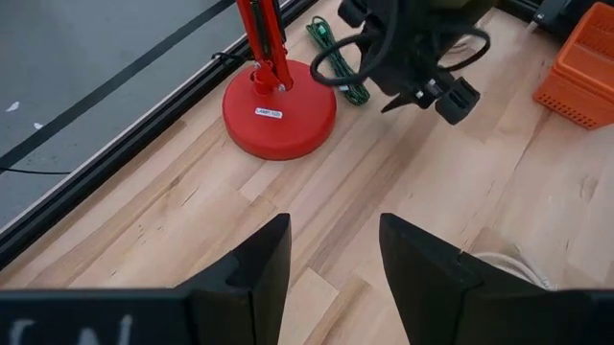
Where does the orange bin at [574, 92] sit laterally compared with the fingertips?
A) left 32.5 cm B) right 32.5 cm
B

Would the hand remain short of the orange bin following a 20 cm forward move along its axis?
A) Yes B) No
A

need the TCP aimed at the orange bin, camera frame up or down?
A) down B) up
B

